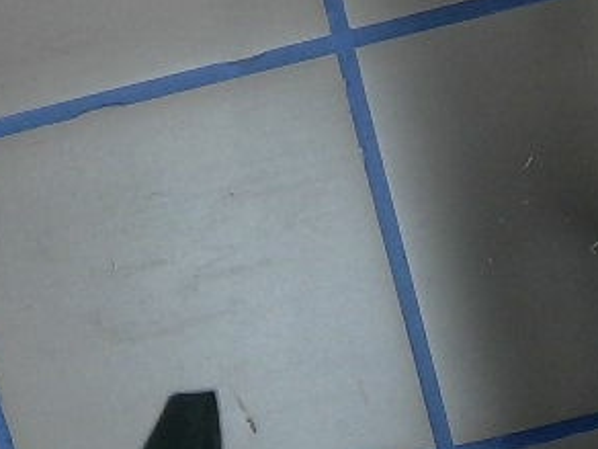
**Distance, the point at (154, 331) to the point at (39, 406), in millimeters? A rough figure will do.**
77

**how far between the point at (205, 99) and the point at (168, 347)
I need it in millimeters. A rough figure will do.**
137

**How far is the point at (418, 222) to the point at (261, 242), in millimeters? A rough figure will do.**
86

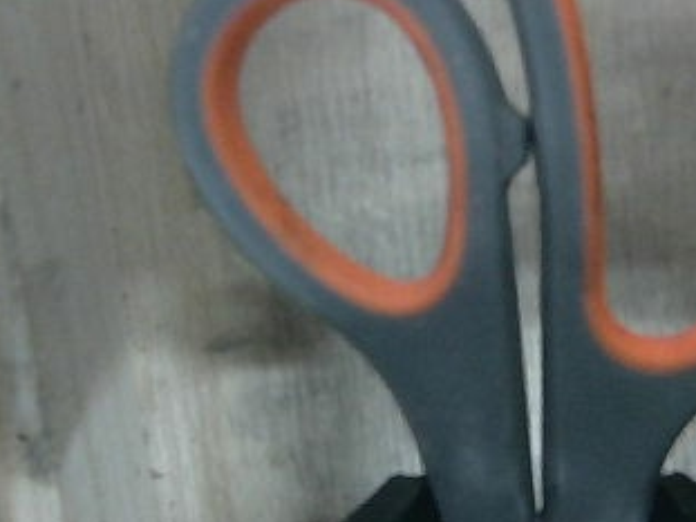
**Distance, the point at (408, 312) to the point at (625, 502), in millimeters? A rough figure will do.**
35

**how far between the point at (305, 45) and the point at (258, 348)
I need it in millimeters. A rough figure will do.**
54

**How far is the point at (574, 48) to the point at (3, 462), in millimeters? A rough figure will do.**
99

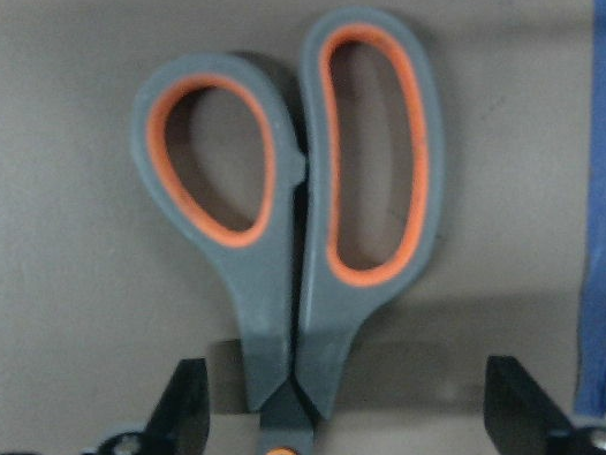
**Distance, the point at (175, 385) to the point at (88, 0), in millimeters? A rough figure will do.**
105

**how far between the point at (61, 192) and the point at (61, 252)
I need it in millimeters. A rough figure will do.**
17

**How far is the point at (440, 204) to the point at (509, 166), in millimeters? A rough figure will do.**
25

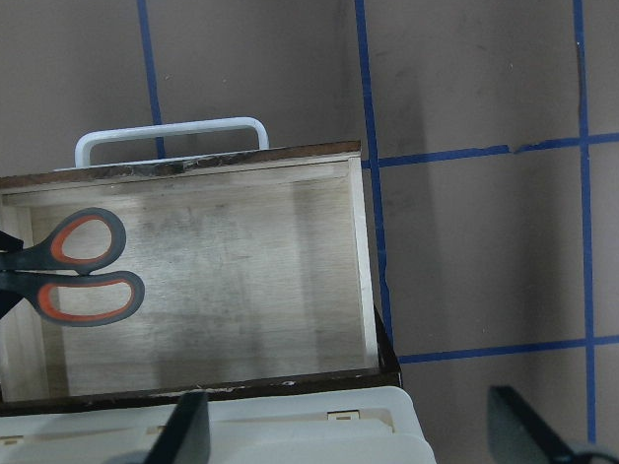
**Distance, the point at (561, 307) to the point at (529, 279), in millimeters? A rough figure will do.**
52

**how far between the point at (161, 61) and the point at (241, 313)
I need it in millimeters. A rough figure will do.**
306

**How far is the point at (237, 344) to the point at (329, 98), in millimeters? A rough figure will do.**
288

